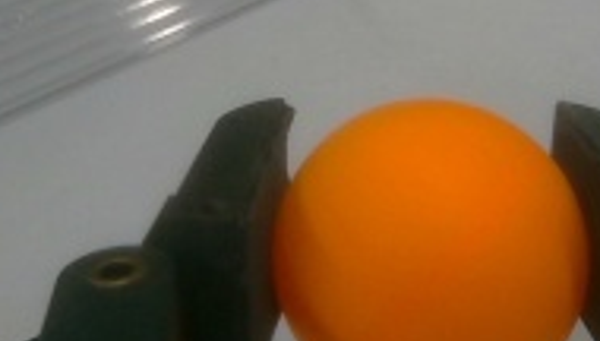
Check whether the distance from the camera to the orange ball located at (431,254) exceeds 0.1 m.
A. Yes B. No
B
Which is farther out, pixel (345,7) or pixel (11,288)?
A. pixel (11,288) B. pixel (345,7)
B
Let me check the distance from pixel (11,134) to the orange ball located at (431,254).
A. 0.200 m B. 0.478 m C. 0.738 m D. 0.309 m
A
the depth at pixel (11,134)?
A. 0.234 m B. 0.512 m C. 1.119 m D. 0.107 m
A
